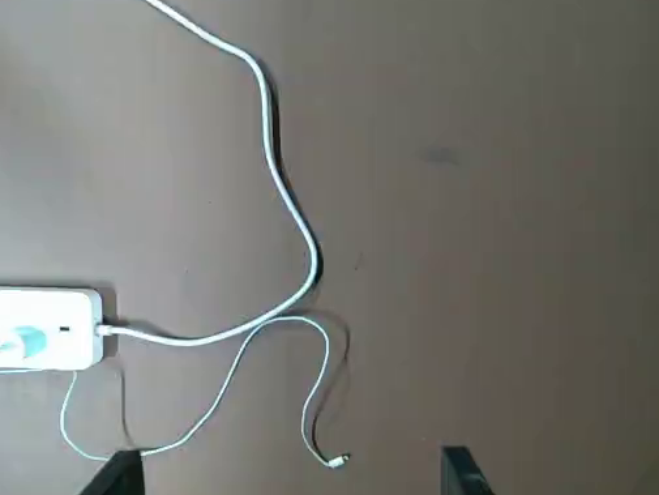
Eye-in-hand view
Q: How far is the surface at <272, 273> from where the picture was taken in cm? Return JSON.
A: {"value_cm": 57.5}
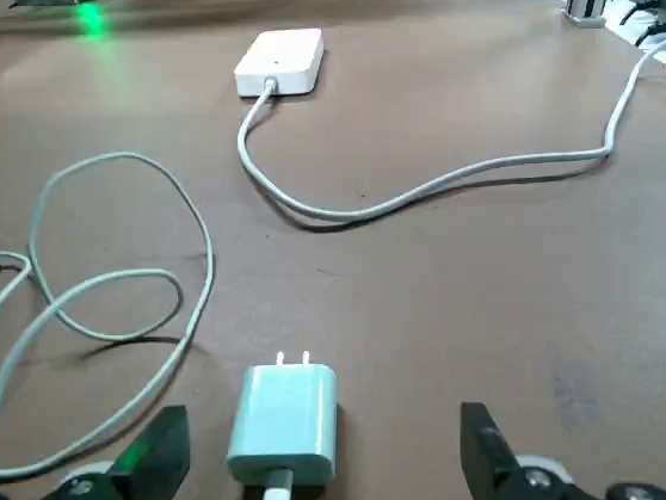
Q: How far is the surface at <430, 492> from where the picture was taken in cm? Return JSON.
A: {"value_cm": 18.5}
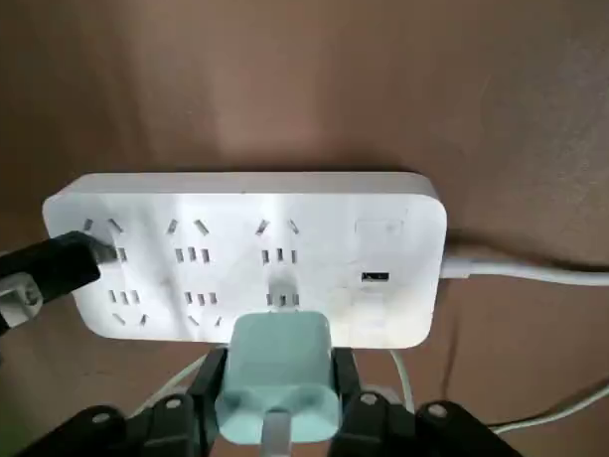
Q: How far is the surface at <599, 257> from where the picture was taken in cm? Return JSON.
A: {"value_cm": 20.0}
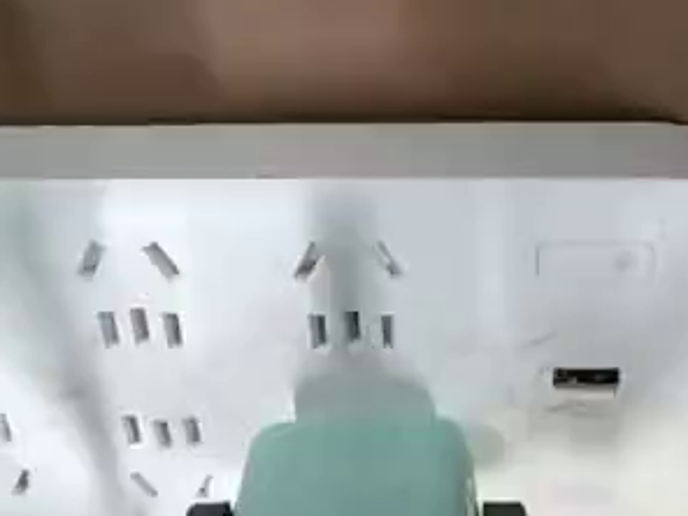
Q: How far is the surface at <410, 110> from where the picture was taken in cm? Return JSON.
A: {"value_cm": 17.7}
